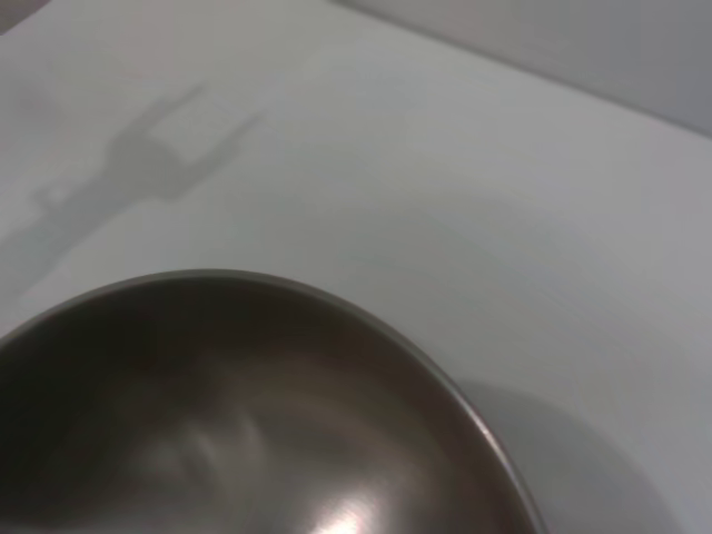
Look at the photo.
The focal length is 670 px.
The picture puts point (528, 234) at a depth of thirty-nine centimetres.
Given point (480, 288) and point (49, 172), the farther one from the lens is point (49, 172).
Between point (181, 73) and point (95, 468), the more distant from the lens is point (181, 73).
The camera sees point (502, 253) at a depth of thirty-nine centimetres.
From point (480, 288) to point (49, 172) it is thirty-one centimetres.
